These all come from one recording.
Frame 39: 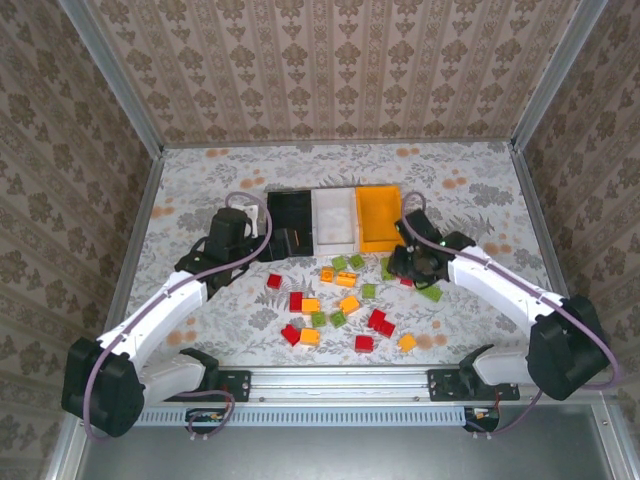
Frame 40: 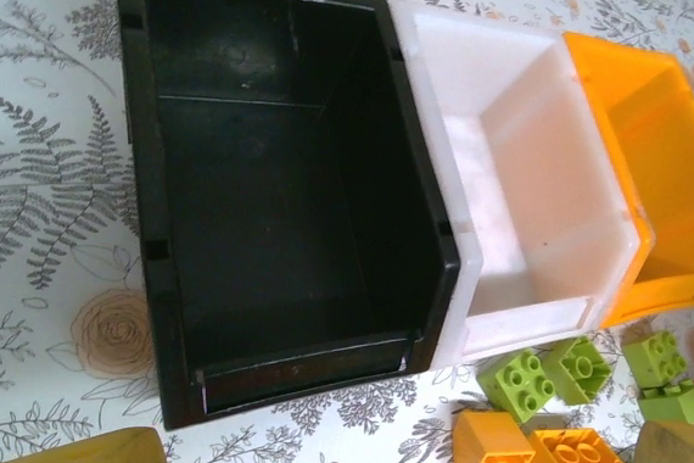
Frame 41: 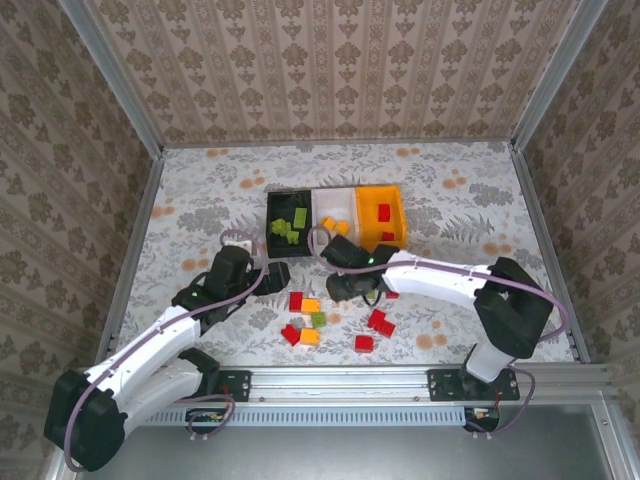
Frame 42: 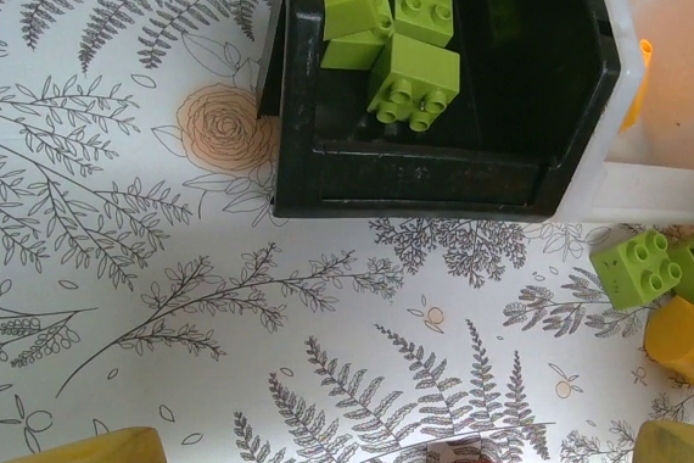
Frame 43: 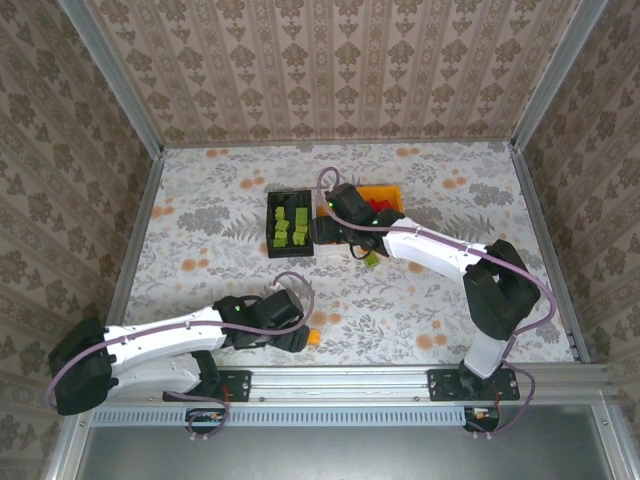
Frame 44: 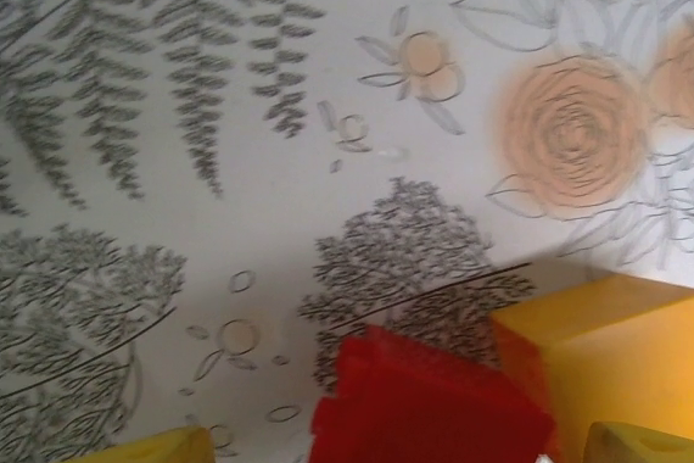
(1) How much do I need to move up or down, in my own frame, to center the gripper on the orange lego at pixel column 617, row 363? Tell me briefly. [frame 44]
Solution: The orange lego at pixel column 617, row 363 is 1.1 cm up.
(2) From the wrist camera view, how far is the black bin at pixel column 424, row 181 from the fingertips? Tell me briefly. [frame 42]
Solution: Close to 10.9 cm.
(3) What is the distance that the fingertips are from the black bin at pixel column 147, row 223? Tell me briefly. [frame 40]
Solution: Roughly 11.2 cm.
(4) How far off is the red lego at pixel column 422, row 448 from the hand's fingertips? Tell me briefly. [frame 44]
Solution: 0.5 cm.
